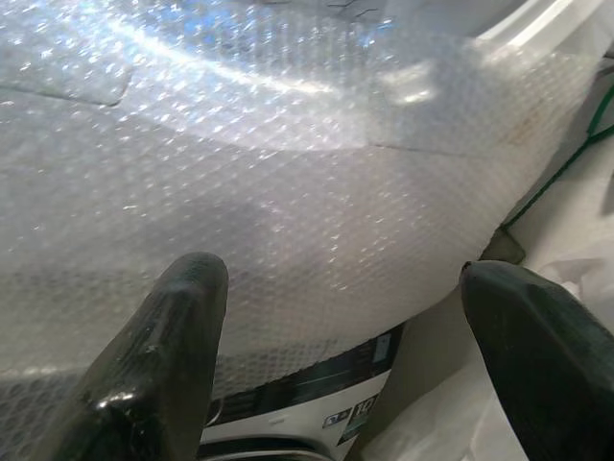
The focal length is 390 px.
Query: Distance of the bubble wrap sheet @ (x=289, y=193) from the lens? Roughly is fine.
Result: It's about 0.24 meters away.
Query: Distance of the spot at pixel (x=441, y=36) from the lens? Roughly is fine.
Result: It's about 0.25 meters away.
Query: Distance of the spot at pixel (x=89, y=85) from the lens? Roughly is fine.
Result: It's about 0.17 meters away.
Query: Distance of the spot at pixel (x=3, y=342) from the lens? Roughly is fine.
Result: It's about 0.22 meters away.
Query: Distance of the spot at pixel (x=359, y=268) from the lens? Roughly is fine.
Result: It's about 0.30 meters away.
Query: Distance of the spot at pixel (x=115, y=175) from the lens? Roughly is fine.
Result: It's about 0.19 meters away.
